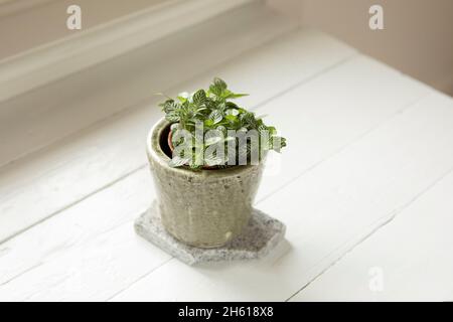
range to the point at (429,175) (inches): 42.4
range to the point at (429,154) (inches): 43.6
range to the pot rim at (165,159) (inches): 35.4
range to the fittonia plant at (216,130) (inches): 34.8
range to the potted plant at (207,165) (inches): 34.7
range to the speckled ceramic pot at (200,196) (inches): 35.5
